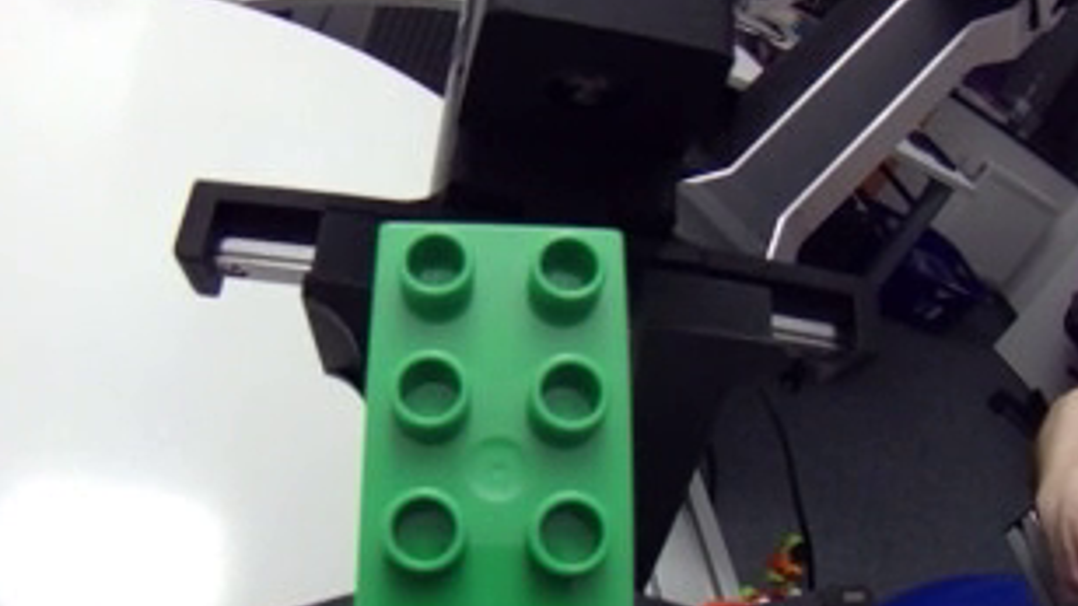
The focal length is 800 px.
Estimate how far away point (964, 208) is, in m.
2.743
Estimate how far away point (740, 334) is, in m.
0.152
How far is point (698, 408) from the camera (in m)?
0.151
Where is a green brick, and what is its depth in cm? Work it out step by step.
Position in the image: (495, 523)
Edge pixels: (365, 485), (631, 485)
Apparent size = 631 - 365 = 266 px
Actual size: about 3.1 cm
Distance from the camera = focal length * actual size / apparent size = 800 * 3.1 / 266 = 9.3 cm
